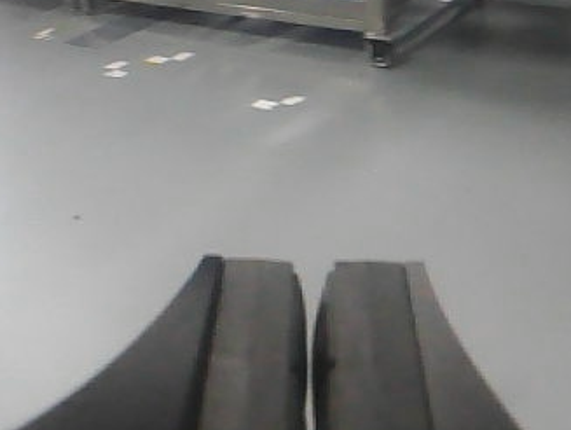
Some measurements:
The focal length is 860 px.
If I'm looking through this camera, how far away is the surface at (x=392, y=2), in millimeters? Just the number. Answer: 2665
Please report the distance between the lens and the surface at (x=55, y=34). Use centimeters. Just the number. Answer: 322.5
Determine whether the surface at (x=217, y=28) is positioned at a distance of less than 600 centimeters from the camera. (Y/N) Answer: Y
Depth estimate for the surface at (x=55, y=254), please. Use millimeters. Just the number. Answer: 1922
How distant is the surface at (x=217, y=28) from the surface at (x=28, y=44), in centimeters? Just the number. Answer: 69.7
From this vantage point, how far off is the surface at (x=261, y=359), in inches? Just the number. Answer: 3.9
